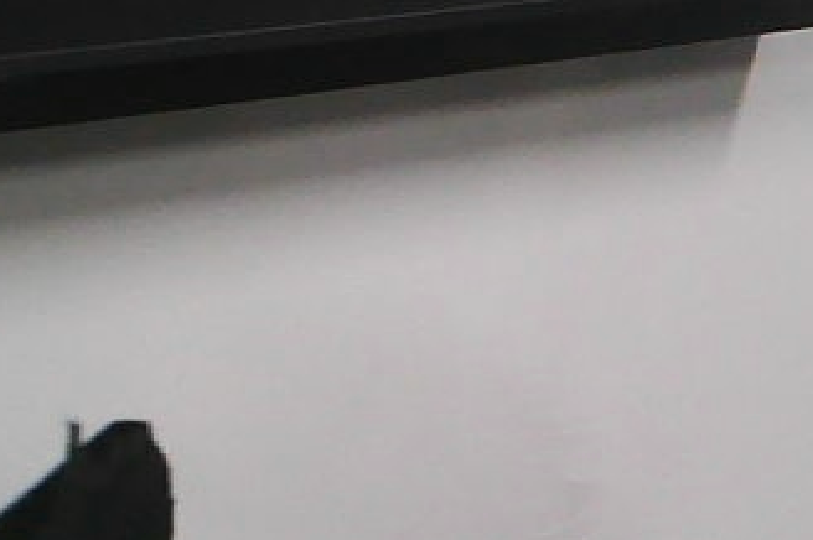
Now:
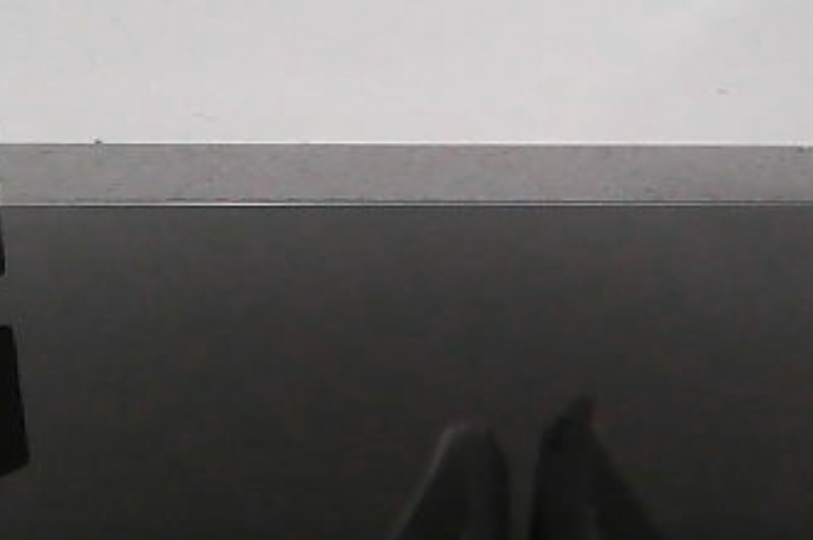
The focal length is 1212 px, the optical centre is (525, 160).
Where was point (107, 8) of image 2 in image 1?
out of view
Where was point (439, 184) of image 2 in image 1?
out of view
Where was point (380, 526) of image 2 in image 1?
out of view
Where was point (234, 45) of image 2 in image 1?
out of view
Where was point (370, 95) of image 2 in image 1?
out of view
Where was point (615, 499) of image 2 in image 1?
on the gripper
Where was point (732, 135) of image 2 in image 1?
out of view
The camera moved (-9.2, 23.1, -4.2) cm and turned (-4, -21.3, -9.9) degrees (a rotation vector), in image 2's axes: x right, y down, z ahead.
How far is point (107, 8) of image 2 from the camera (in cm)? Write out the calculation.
In image 1: out of view, so can't triangulate
Estimated depth ≈ 55.2 cm
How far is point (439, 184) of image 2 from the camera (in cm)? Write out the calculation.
In image 1: out of view, so can't triangulate
Estimated depth ≈ 51.7 cm
